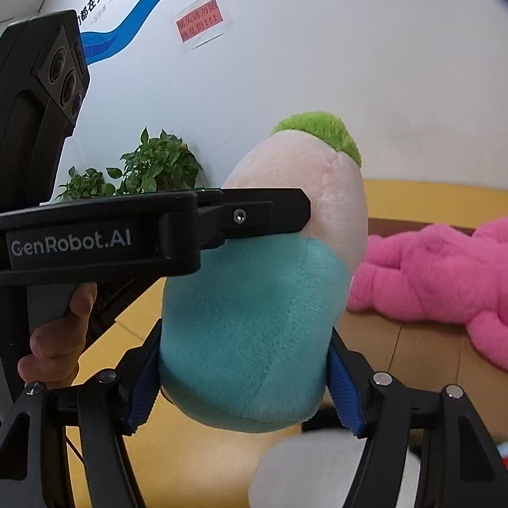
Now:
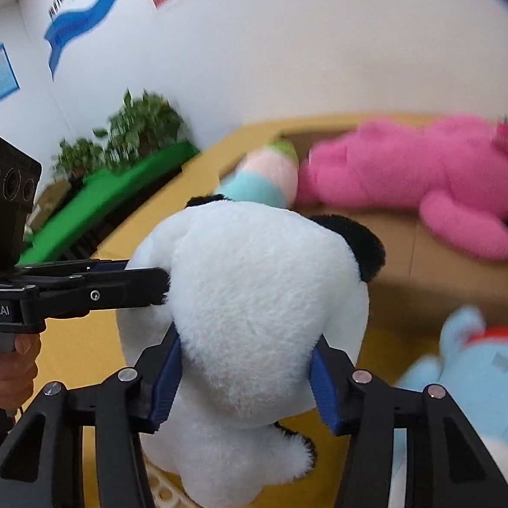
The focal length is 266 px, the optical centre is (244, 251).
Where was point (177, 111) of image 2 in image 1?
[196, 157]
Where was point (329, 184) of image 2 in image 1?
[385, 296]
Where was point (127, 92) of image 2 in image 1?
[144, 131]
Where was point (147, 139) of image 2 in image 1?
[163, 184]
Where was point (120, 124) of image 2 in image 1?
[136, 166]
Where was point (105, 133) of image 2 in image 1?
[119, 174]
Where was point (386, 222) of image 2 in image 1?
[435, 336]
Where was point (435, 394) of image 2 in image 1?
on the gripper
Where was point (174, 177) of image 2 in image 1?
hidden
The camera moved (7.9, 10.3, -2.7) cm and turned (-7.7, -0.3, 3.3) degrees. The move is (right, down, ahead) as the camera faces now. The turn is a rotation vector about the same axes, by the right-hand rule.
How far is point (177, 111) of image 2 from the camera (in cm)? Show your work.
In image 1: (196, 157)
Lens distortion: too large to triangulate
Estimated depth ≈ 115.6 cm
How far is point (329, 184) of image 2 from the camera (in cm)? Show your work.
In image 1: (385, 296)
Lens distortion: too large to triangulate
Estimated depth ≈ 36.2 cm
